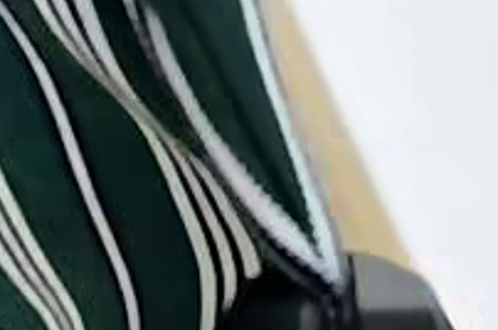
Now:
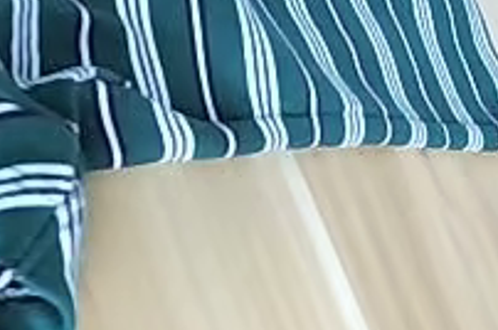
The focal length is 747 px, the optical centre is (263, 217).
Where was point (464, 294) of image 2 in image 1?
out of view
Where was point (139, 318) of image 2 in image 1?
out of view
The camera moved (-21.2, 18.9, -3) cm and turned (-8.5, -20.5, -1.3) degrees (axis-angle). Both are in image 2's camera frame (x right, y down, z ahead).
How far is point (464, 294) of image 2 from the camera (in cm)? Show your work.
Match in image 1: out of view, so can't triangulate
Estimated depth ≈ 30.0 cm
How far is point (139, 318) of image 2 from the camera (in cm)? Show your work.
Match in image 1: out of view, so can't triangulate
Estimated depth ≈ 20.3 cm
